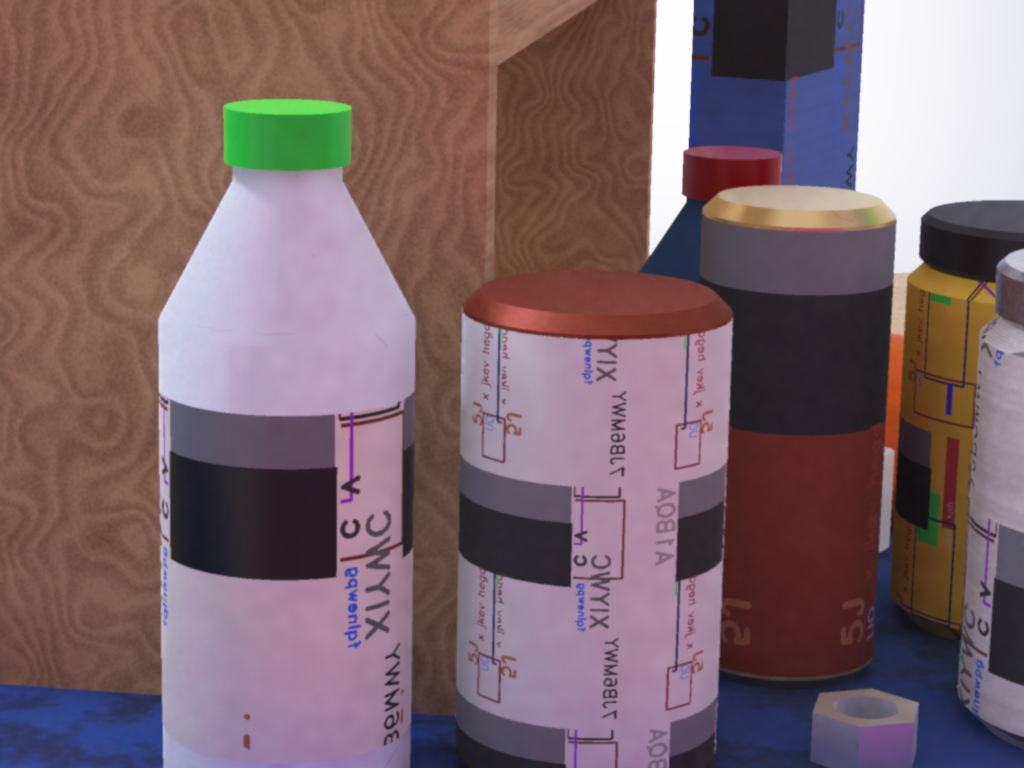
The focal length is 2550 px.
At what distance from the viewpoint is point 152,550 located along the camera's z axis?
2.242 feet

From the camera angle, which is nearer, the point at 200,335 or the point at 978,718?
the point at 200,335

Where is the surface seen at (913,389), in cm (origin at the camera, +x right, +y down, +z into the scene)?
(11.7, 0.2, 74.7)

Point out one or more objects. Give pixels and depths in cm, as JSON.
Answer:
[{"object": "bottle", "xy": [286, 466], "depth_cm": 58.9}]

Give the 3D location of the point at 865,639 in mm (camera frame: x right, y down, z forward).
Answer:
(99, 71, 712)

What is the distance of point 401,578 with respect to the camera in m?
0.61

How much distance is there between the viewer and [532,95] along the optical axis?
1.11 metres

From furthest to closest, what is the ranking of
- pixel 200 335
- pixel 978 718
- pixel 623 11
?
1. pixel 623 11
2. pixel 978 718
3. pixel 200 335

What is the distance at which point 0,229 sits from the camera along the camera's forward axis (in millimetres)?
670

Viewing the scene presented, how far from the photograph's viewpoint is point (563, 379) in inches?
23.43

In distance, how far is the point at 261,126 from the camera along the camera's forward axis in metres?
0.59

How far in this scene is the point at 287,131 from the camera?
587 millimetres

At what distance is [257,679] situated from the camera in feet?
1.97

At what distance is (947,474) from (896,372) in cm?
11.6

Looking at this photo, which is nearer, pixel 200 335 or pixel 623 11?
pixel 200 335

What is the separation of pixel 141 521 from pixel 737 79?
1.072ft

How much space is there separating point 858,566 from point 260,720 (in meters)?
0.19

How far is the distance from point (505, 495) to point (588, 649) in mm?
42
